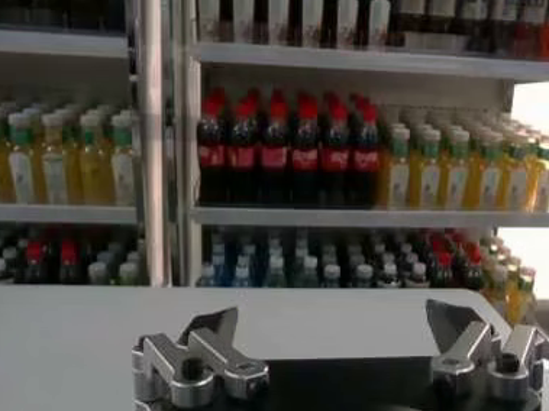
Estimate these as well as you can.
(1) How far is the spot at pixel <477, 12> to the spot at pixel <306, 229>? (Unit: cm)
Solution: 68.2
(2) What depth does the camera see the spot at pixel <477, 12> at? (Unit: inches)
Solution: 40.1
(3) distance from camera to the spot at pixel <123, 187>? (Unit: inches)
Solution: 42.9
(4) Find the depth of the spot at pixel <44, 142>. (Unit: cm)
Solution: 108.7
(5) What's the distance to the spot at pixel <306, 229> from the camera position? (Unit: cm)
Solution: 132.9
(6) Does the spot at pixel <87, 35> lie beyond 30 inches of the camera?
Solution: yes
